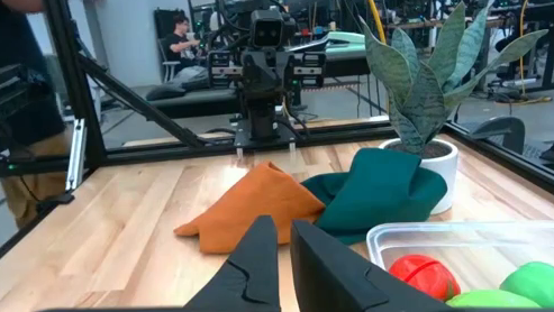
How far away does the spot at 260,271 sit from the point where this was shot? Along the camera's viewing axis, the spot at 260,271 is 7.1 cm out.
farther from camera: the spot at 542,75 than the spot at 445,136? yep
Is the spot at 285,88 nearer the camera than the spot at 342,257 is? nope
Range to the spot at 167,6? The spot at 167,6 lies at roughly 452.4 cm from the camera.
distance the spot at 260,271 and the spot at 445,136 A straight line from the spot at 260,271 to the spot at 445,136 would be 77.7 cm long.
